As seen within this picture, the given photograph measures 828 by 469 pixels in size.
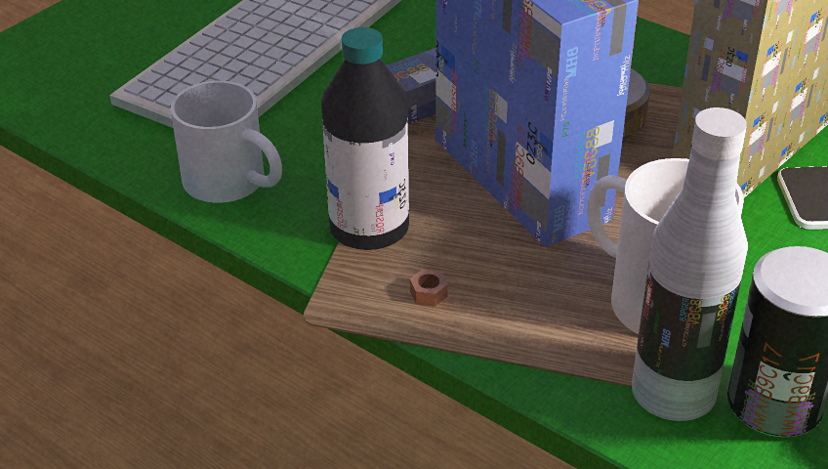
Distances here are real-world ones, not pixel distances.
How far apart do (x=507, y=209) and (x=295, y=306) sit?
0.638ft

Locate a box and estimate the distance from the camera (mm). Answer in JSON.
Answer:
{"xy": [536, 103], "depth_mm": 973}

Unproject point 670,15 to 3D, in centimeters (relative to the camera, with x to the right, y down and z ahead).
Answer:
(57.4, -49.1, 289.9)

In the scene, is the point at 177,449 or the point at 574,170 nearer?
the point at 574,170

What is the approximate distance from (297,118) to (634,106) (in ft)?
0.995

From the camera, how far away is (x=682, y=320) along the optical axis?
0.838 metres

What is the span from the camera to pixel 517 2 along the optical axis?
947mm

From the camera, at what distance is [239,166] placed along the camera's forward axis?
1073mm

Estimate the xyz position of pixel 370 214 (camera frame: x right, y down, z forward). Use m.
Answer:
(-0.034, -0.016, 1.014)

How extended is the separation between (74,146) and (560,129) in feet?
1.482

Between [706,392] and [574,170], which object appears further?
[574,170]

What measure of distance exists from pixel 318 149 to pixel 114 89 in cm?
22.0

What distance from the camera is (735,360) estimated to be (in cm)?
88.5

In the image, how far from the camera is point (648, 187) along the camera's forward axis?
3.142 ft

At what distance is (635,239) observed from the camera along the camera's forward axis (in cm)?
91.6

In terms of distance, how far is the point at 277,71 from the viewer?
1.211 metres

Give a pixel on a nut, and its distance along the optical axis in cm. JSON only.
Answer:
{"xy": [429, 281], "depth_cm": 100.0}

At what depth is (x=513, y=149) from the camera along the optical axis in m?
1.029

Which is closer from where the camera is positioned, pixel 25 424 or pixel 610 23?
pixel 610 23
